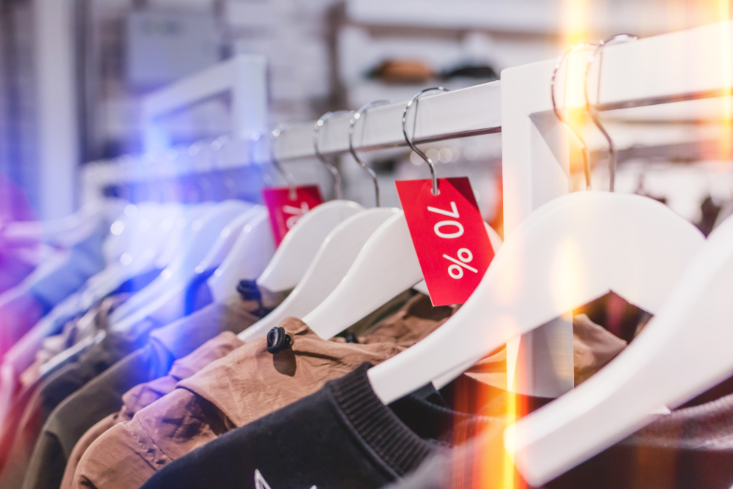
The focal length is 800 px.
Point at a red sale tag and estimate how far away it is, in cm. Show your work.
Position in the image: (446, 237)
Endpoints: (429, 179), (464, 301)
Span in the image = sqrt((464 - 429)^2 + (301 - 179)^2) = 127 px
True span ≈ 11.6 cm
Distance from the camera = focal length * true span / span in the image = 800 * 11.6 / 127 = 73.1 cm
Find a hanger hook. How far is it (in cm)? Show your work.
Position in the image: (598, 94)
Endpoints: (602, 41), (608, 189)
Span in the image = sqrt((608 - 602)^2 + (189 - 41)^2) = 148 px
True span ≈ 11.1 cm
Distance from the camera = focal length * true span / span in the image = 800 * 11.1 / 148 = 60.0 cm
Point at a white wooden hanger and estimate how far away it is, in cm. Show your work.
Position in the image: (552, 280)
Endpoints: (370, 380), (672, 212)
Span in the image = sqrt((672 - 370)^2 + (380 - 212)^2) = 346 px
True span ≈ 25.4 cm
Distance from the camera = focal length * true span / span in the image = 800 * 25.4 / 346 = 58.7 cm
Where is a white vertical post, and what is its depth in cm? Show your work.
Position in the image: (525, 196)
Endpoints: (528, 67), (542, 395)
Span in the image = sqrt((542 - 528)^2 + (395 - 67)^2) = 328 px
True span ≈ 26.7 cm
Distance from the camera = focal length * true span / span in the image = 800 * 26.7 / 328 = 65.1 cm
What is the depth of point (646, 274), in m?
0.581
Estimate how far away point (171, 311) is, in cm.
97.4
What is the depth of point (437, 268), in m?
0.722
